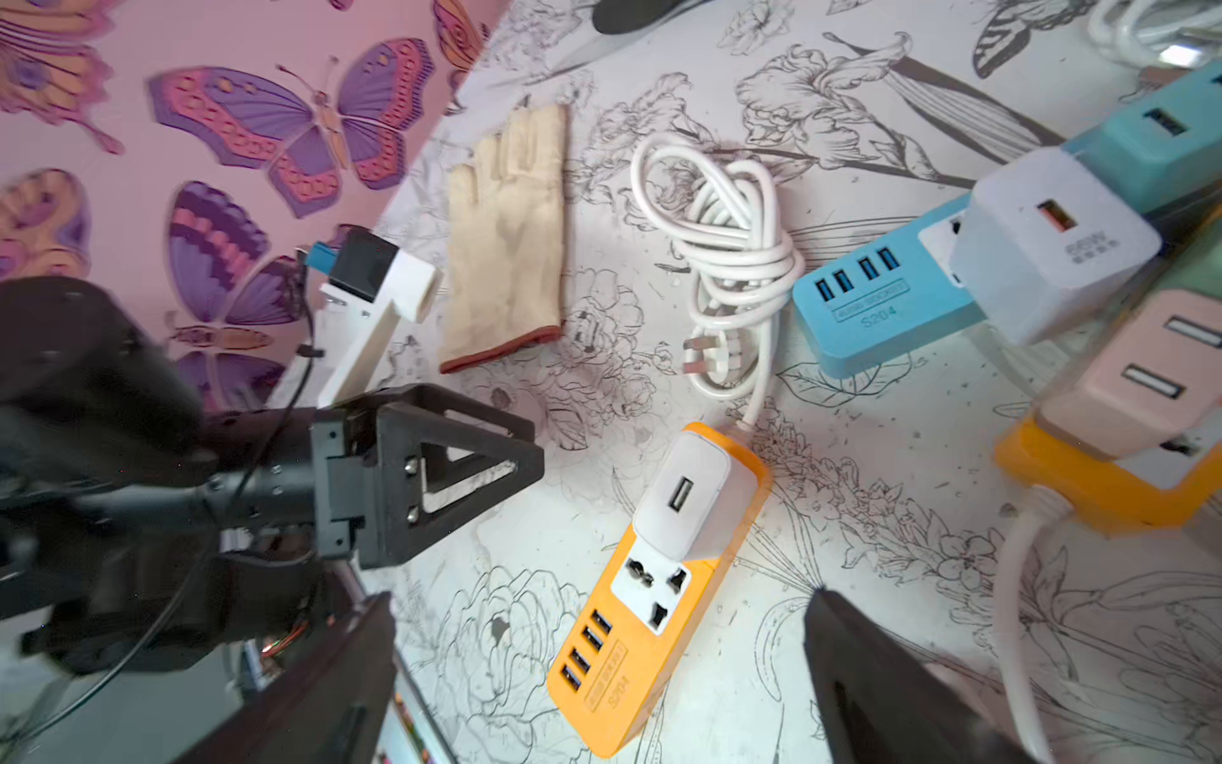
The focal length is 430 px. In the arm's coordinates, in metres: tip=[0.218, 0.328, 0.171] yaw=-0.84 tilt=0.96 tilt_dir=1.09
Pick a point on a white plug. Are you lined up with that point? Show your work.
White plug: at (1054, 242)
Where the gripper would land if lowered vertically: (742, 596)
Error right in the image ~ 0.132 m
Error up in the image ~ 0.106 m
Image right, in the arm's axes = (cos(yaw), sin(yaw)) = (cos(-0.84), sin(-0.84)) = (0.667, -0.745)
Image up, in the arm's axes = (-sin(yaw), cos(yaw)) = (0.745, 0.667)
Move = error right * image right + error up * image up = 0.132 * (0.667, -0.745) + 0.106 * (0.745, 0.667) = (0.167, -0.028) m
Goal = tip + move = (0.218, 0.328) + (0.167, -0.028) = (0.385, 0.300) m
Distance to move = sqrt(0.167**2 + (-0.028)**2) = 0.169 m
Lined up (within 0.02 m)? 0.169 >= 0.02, so no
